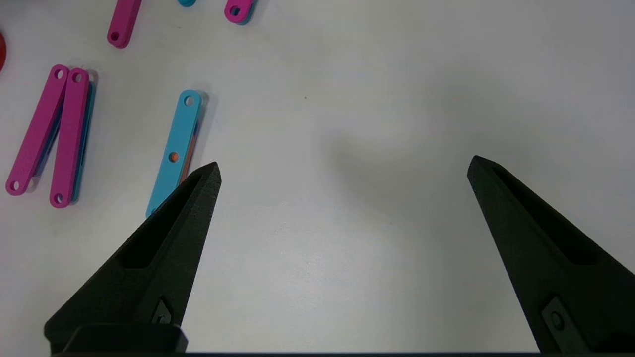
measured depth of the spot at (254, 289):
267 millimetres
the spot at (100, 234) compared to the spot at (588, 40), nearer:
The spot at (588, 40)
camera depth of the spot at (339, 284):
256 millimetres
Euclidean distance the spot at (309, 86) to the spot at (83, 165):
225 millimetres
depth reading for the spot at (309, 86):
272 millimetres
the spot at (83, 165) depth estimate:
301 millimetres
the spot at (254, 289) → the spot at (480, 280) length:
177 millimetres
range to the spot at (480, 280):
241 millimetres
